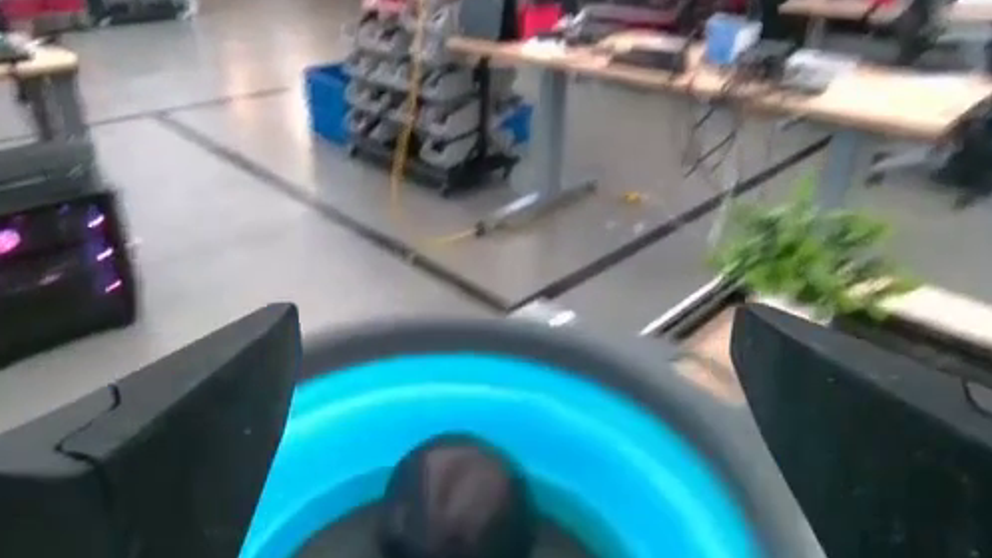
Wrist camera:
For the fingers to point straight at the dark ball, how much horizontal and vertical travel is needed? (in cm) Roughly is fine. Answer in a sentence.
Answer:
The lateral and vertical move bringing the gripper in line with the dark ball is 1 cm left and 11 cm down.
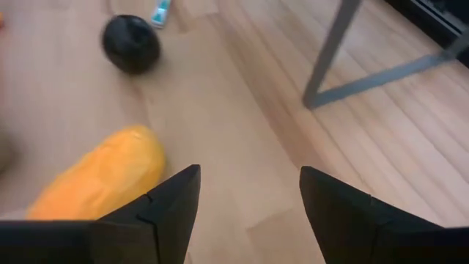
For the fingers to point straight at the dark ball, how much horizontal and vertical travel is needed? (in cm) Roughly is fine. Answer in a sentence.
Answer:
The lateral and vertical move bringing the gripper in line with the dark ball is 11 cm left and 6 cm up.
